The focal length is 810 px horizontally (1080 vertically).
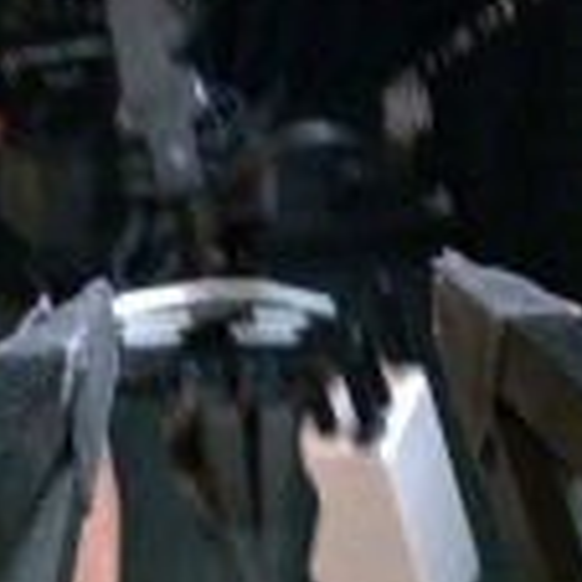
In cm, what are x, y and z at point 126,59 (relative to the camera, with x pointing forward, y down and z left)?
(48.9, -10.7, 10.2)

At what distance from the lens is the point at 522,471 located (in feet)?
0.405

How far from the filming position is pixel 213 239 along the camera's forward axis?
0.440m

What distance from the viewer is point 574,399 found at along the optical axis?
10.1cm

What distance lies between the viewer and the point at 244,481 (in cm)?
41.5

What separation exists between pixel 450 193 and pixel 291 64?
0.727ft

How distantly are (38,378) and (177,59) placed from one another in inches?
16.24

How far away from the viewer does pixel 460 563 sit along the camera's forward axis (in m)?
0.612

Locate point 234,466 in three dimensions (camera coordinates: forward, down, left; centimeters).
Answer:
(41.3, 6.5, 2.9)

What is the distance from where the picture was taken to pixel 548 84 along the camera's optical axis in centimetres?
81.5

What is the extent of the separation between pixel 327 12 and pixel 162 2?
0.456m

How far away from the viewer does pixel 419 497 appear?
0.568 metres

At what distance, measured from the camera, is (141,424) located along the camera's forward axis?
2.233 feet

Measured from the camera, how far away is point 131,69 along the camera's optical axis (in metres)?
0.488

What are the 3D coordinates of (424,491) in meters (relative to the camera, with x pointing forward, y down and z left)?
(0.578, 0.104, -0.092)

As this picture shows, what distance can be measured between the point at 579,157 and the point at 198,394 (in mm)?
513
